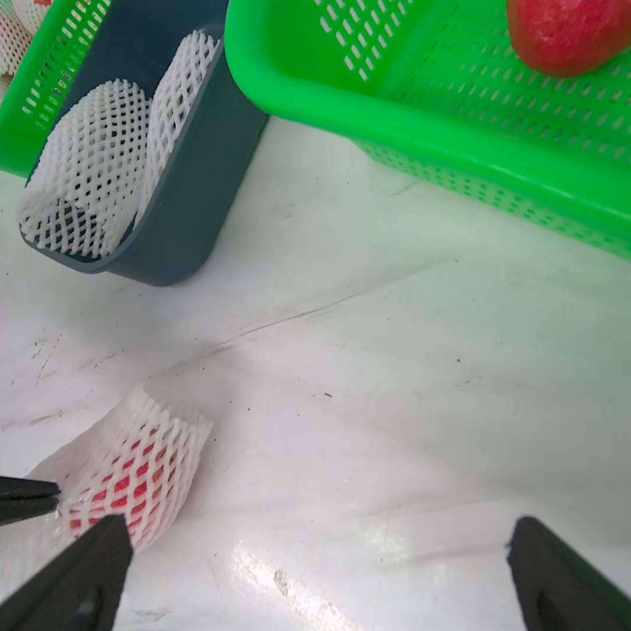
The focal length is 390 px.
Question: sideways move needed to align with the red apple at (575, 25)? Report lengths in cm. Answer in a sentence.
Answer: In the left-right direction, the red apple at (575, 25) is displaced from the claw by 10.4 cm right.

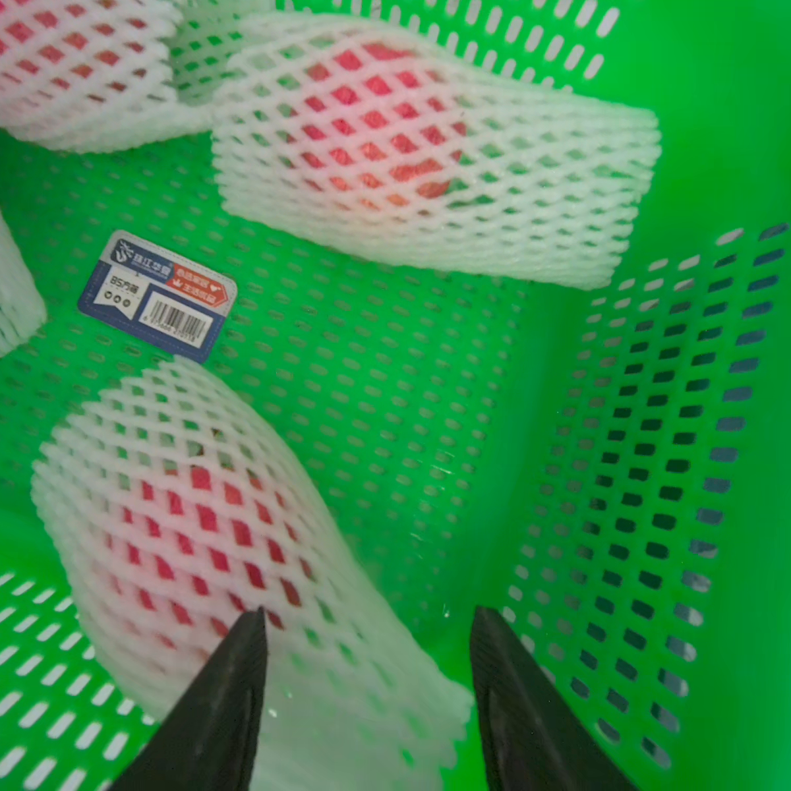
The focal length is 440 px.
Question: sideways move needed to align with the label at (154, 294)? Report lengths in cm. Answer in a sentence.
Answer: In the left-right direction, the label at (154, 294) is displaced from the claw by 8.5 cm left.

